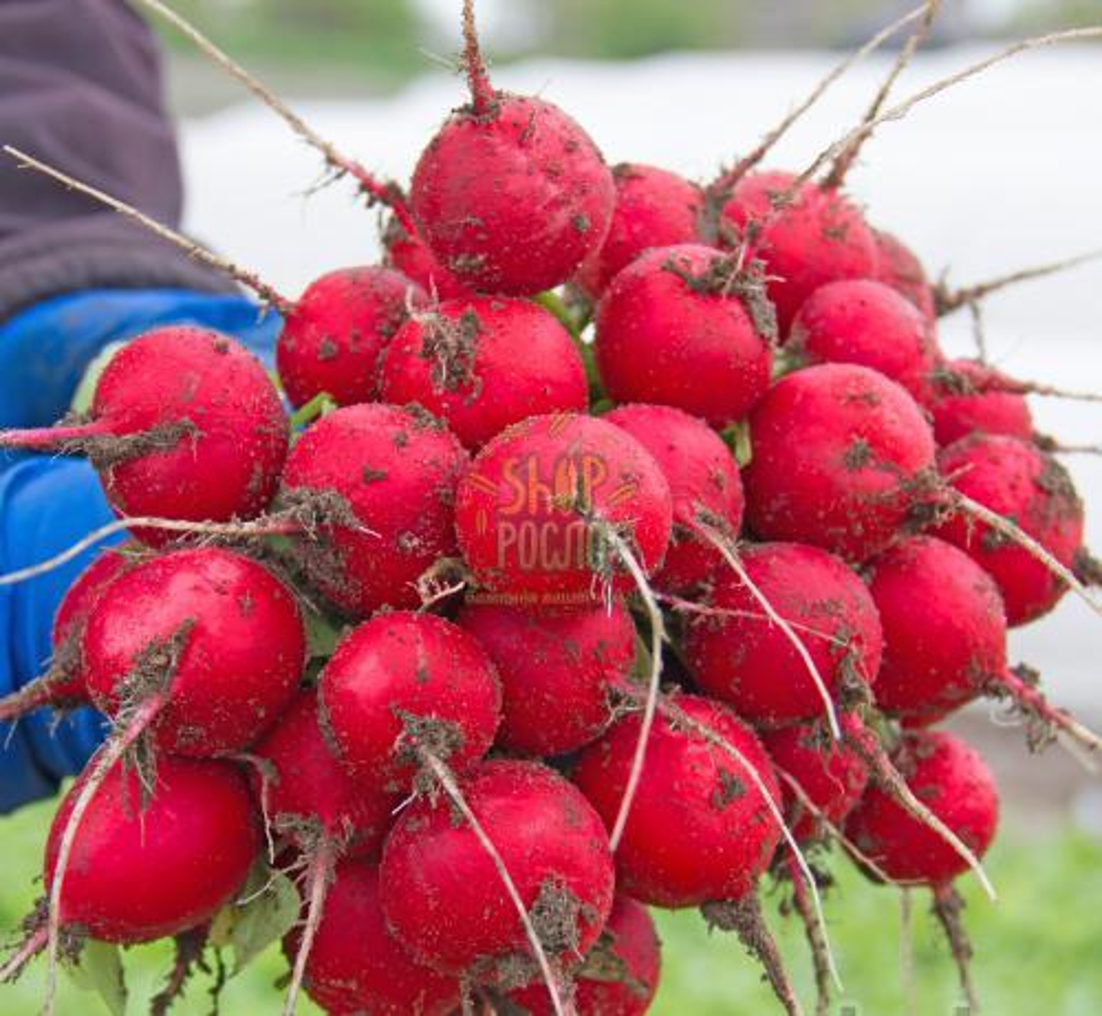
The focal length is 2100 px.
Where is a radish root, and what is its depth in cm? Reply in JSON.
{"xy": [651, 679], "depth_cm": 33.3}
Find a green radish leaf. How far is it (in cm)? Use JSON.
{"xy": [256, 915], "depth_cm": 35.0}
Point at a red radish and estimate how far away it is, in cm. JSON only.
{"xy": [316, 814], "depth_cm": 33.1}
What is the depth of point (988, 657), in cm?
36.9
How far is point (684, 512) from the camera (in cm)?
33.7
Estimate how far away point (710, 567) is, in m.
0.347
